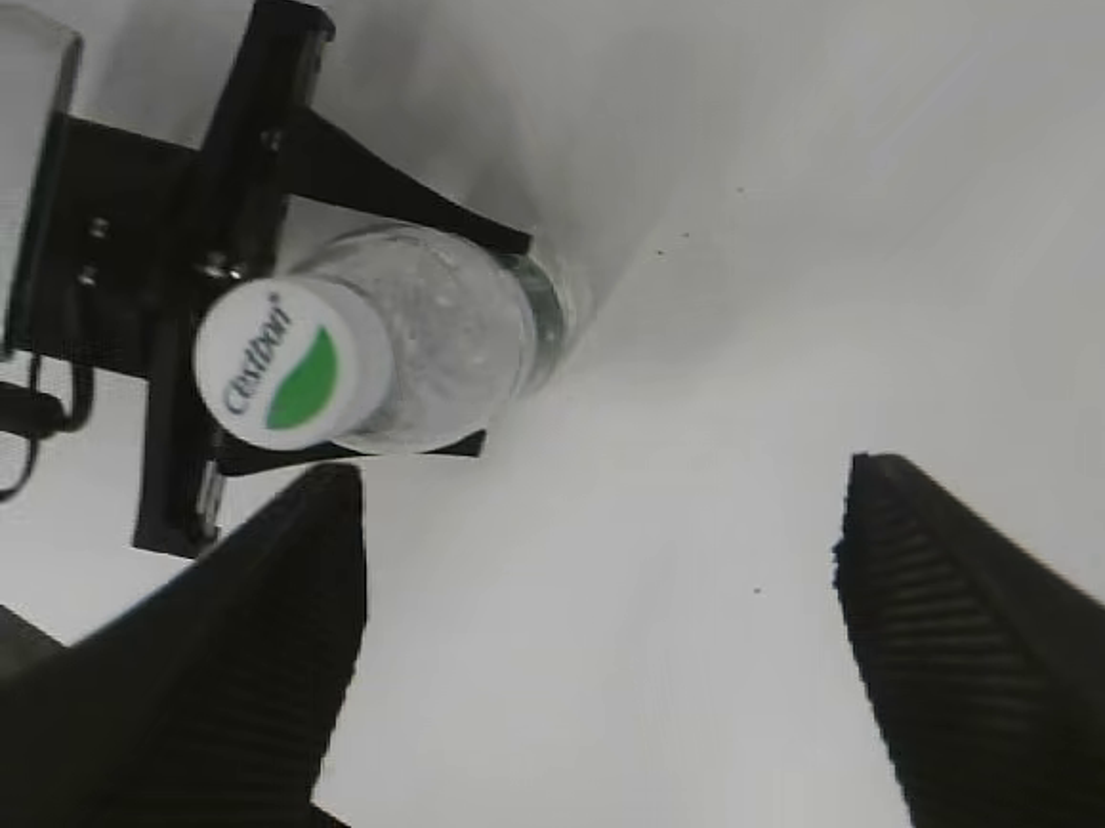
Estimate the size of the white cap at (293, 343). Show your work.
Real size ≈ 3.1 cm
Edges: (293, 277), (293, 449)
Size in the image = 449 - 277 = 172 px
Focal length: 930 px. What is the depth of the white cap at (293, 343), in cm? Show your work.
Distance from the camera = focal length · real size / size in the image = 930 · 3.1 / 172 = 16.8 cm
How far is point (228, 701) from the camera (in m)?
0.082
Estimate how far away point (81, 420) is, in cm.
26.9
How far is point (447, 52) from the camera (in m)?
0.337
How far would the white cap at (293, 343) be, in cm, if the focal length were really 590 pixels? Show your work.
Distance from the camera = focal length · real size / size in the image = 590 · 3.1 / 172 = 10.6 cm
